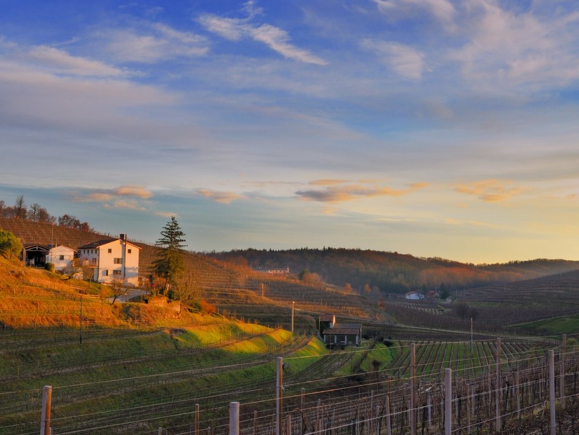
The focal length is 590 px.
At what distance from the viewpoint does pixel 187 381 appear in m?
37.2

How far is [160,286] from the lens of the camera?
65014mm

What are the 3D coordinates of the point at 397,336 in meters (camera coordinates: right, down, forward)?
(14.20, 15.63, 78.37)

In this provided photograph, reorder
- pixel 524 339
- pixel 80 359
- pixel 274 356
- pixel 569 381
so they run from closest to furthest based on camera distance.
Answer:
pixel 569 381
pixel 80 359
pixel 274 356
pixel 524 339

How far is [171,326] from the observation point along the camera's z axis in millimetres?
50055

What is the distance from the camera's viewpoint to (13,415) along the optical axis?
92.2 ft

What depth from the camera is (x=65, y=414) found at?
1169 inches

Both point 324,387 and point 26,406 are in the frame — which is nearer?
point 26,406

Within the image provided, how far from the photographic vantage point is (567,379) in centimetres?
2759

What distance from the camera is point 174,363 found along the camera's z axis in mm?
41232

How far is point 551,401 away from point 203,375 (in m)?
30.4

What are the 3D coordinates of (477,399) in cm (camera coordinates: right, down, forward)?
(794, 768, 2531)

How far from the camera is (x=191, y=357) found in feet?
143

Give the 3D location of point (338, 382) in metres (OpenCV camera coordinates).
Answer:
(3.39, 11.51, 41.66)

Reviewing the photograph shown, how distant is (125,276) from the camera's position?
73.3m

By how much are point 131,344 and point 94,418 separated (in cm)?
1237

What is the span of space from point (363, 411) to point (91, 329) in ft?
76.4

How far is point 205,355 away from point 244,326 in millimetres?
13682

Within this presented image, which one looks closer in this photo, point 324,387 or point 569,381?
point 569,381

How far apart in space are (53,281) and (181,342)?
55.3 ft

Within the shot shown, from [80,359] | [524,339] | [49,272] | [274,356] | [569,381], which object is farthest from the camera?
[524,339]

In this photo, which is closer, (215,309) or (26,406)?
(26,406)

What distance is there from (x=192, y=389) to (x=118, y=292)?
27200 mm
